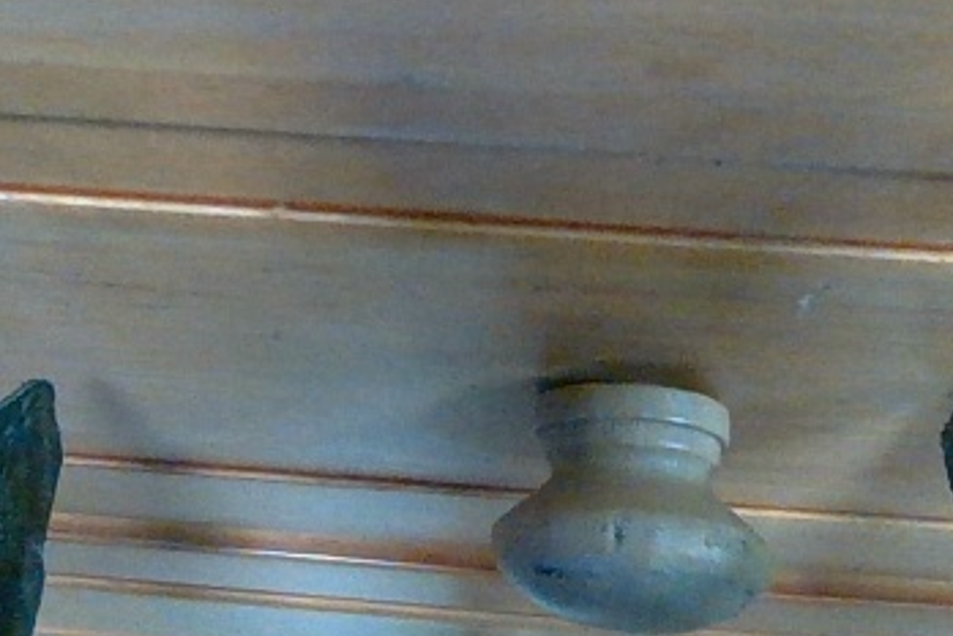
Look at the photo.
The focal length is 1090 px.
**Does the round knob near (626, 509) appear on the left or right relative to the tool tip?
A: left B: right**
B

**Can you tell how far the round knob near (626, 509) is from the camera?
A: 52 mm B: 92 mm**
B

